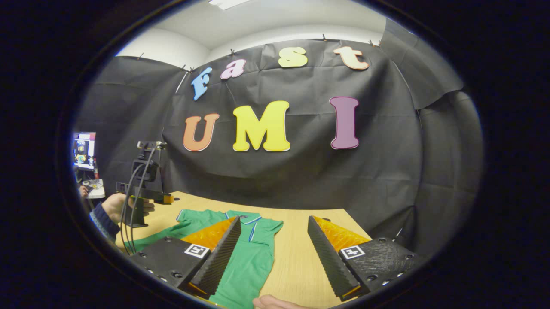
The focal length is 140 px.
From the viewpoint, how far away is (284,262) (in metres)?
0.28

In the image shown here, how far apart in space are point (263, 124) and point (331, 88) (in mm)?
463

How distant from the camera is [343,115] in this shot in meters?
0.60

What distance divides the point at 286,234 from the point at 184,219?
43.9 centimetres

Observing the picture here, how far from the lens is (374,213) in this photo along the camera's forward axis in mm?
524

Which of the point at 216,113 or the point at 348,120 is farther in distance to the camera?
the point at 216,113

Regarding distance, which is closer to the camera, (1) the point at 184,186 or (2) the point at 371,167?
(2) the point at 371,167

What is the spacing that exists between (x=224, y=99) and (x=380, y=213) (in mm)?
1259

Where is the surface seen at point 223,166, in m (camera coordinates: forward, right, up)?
(0.798, -0.322, -0.059)

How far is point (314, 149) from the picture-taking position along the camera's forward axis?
0.67 metres

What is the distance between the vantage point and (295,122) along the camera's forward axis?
69.4cm

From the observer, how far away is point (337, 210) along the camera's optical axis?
64.2 cm

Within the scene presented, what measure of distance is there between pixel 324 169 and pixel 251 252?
0.54 metres

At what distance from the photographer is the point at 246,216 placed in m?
0.57

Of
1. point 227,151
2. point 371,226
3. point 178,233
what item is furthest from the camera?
point 227,151

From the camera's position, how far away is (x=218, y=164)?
0.80 meters

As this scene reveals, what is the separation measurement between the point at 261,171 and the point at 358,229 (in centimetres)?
59.1

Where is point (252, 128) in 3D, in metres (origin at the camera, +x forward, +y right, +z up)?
(0.769, -0.135, 0.192)

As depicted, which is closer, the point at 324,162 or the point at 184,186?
the point at 324,162

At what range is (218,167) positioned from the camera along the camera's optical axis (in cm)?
80.3

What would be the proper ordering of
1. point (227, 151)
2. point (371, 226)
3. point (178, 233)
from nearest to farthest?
1. point (178, 233)
2. point (371, 226)
3. point (227, 151)

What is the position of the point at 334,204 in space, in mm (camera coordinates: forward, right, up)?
(665, 319, -290)

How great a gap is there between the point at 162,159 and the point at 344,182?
4.353 feet
